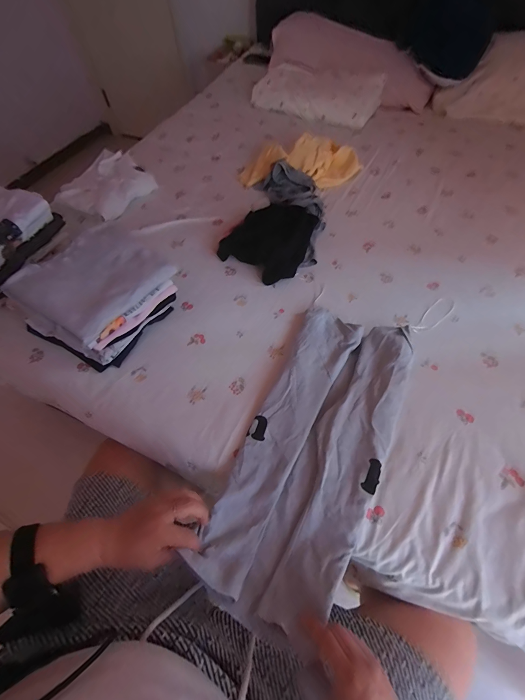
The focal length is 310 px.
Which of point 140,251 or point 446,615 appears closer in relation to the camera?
point 446,615

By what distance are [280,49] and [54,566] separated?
1.79 meters

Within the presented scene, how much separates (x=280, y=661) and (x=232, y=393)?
0.38 meters

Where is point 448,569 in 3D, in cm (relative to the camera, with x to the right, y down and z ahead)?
(25.6, 30.2, 42.4)

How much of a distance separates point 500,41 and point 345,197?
858 mm

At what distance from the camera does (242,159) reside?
1019mm

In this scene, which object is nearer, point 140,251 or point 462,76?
point 140,251

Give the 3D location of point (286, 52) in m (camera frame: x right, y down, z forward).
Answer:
(0.101, -1.237, 1.278)

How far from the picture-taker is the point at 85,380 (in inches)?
23.65

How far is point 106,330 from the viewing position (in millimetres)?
551

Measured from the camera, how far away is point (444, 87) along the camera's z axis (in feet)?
3.84

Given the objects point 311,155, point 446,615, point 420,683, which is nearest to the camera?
point 420,683

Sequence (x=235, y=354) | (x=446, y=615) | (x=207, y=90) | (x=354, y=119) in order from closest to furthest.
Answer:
(x=446, y=615) < (x=235, y=354) < (x=354, y=119) < (x=207, y=90)

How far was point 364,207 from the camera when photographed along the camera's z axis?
0.91 meters

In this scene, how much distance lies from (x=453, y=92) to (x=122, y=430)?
1577 millimetres

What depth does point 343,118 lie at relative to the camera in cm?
111.5

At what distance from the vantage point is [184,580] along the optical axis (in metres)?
0.46

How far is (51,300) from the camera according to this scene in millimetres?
567

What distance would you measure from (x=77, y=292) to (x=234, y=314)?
309 mm

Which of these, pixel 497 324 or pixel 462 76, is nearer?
pixel 497 324

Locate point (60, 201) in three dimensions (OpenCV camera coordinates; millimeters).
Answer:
(-558, -410, 851)

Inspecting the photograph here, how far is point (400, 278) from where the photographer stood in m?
0.74

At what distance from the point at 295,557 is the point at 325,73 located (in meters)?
1.55
